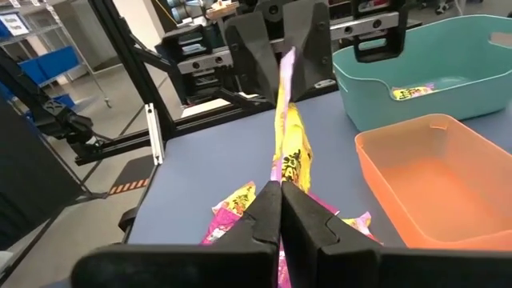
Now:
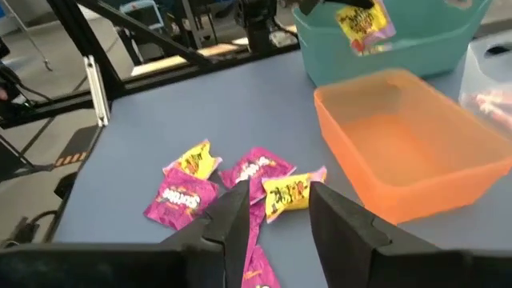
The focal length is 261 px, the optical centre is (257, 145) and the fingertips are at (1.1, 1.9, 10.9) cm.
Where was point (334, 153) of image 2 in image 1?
[378, 199]
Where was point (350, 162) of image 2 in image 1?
[394, 211]
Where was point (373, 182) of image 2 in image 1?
[420, 234]
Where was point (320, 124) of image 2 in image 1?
[362, 169]
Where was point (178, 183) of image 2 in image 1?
[227, 223]
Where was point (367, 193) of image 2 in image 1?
[415, 244]
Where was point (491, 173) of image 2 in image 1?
out of view
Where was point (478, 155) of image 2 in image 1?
out of view
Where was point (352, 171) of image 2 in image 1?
[397, 220]
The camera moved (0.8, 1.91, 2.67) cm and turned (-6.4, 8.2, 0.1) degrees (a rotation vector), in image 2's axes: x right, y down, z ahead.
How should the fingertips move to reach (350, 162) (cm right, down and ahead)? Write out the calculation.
Same point in image 1: (394, 211)
Lens distortion: small
With the camera's turn undone = (394, 211) rotated by (6.4, -8.2, -0.1) degrees = (347, 177)
Parallax in y = 177 − 162 = 15 px
Pixels from centre = 177 − 145 = 32 px
Depth = (focal length × move down − pixels from centre × move ahead) / parallax = (261 × 1.91 − 32 × 2.67) / 15 = (498.51 − 85.44) / 15 = 413.07 / 15 = 27.5 cm
Right of the camera = (x − centre x) × depth / focal length = (350 − 257) × 27.5 / 261 = 9.8 cm
Down from the camera = (y − centre y) × depth / focal length = (162 − 145) × 27.5 / 261 = 1.8 cm
From the fingertips = (right, down, depth) − fingertips = (9.8, 1.8, 27.5) − (1.1, 1.9, 10.9) = (8.7, -0.1, 16.6) cm
Would the fingertips close on that exact spot? no
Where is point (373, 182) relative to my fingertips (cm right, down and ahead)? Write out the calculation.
Same point in image 1: (420, 234)
Lens distortion: small, but there's too little parallax to triangulate reliably
Estimated depth ≈ 22.2 cm
Right of the camera = (x − centre x) × depth / focal length = (373 − 257) × 22.2 / 261 = 9.9 cm
Down from the camera = (y − centre y) × depth / focal length = (182 − 145) × 22.2 / 261 = 3.1 cm
From the fingertips = (right, down, depth) − fingertips = (9.9, 3.1, 22.2) − (1.1, 1.9, 10.9) = (8.8, 1.2, 11.3) cm
Would the fingertips close on that exact spot? no
